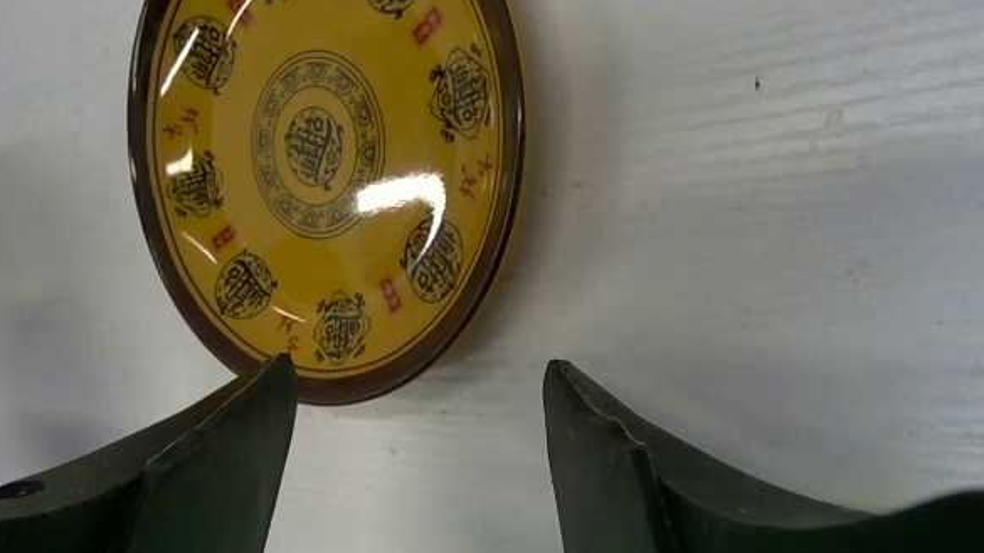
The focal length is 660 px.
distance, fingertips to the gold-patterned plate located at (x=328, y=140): 8 cm
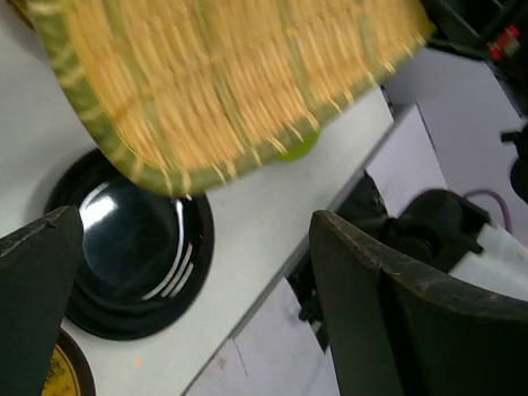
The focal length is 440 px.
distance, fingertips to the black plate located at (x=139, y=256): 21 cm
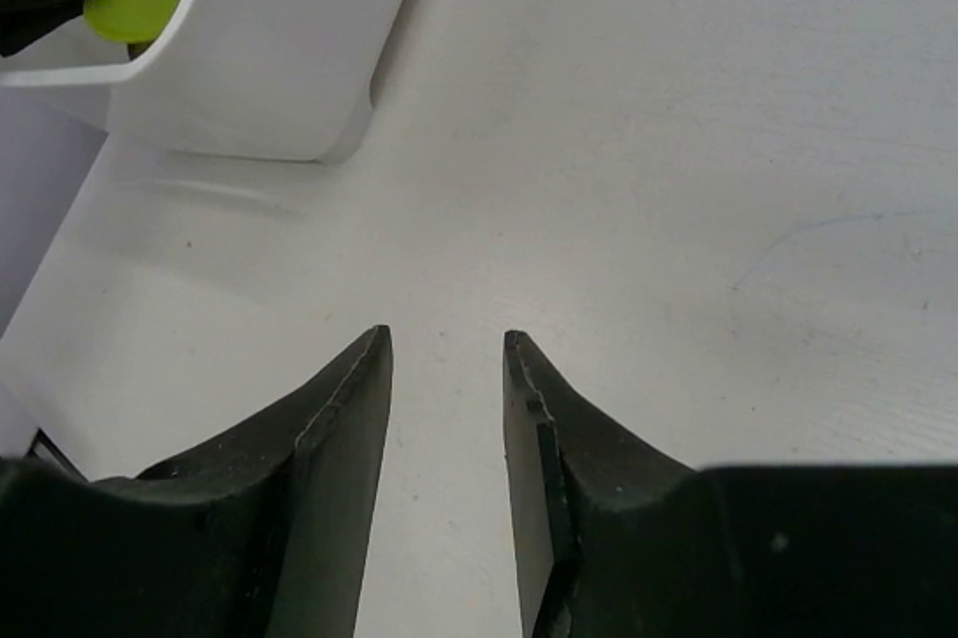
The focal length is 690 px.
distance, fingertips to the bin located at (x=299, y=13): 35 cm
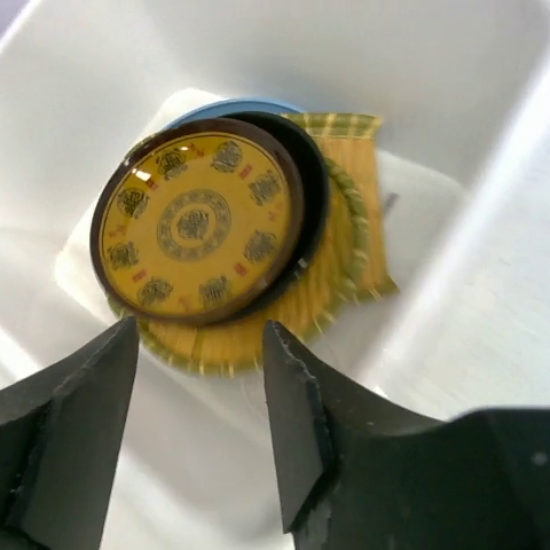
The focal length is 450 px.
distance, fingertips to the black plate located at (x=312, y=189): 16 cm
